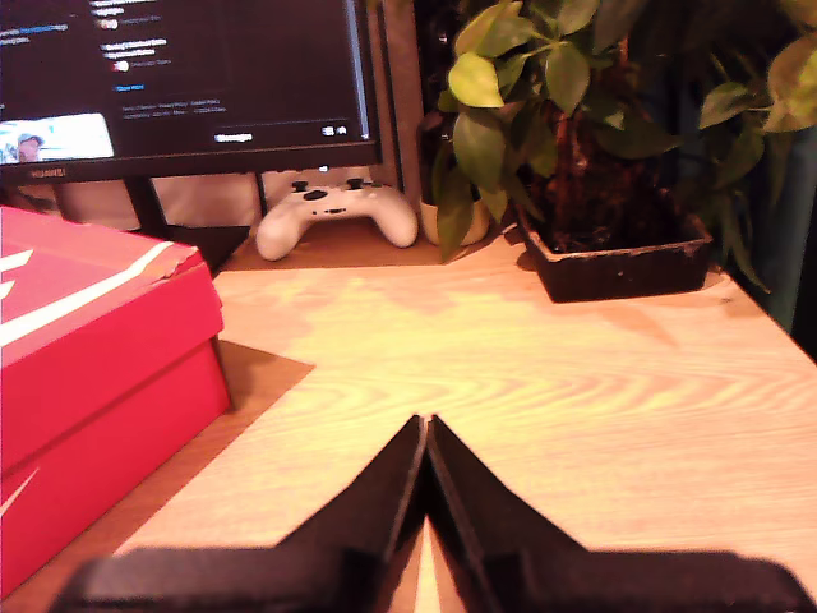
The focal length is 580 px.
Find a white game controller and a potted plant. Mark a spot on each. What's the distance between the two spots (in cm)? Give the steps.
White game controller: pixel (285, 224), depth ≈ 56.6 cm
Potted plant: pixel (557, 82), depth ≈ 35.9 cm
Gap across the image ≈ 22.2 cm
Depth gap = 56.6 − 35.9 = 20.7 cm
Straight-line distance = √(gap across the image² + depth gap²) = √(22.2² + 20.7²) = 30.4 cm
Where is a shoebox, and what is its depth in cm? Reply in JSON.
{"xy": [111, 377], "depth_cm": 28.7}
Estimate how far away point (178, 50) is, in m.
0.421
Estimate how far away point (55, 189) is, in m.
0.642
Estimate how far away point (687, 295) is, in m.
0.443
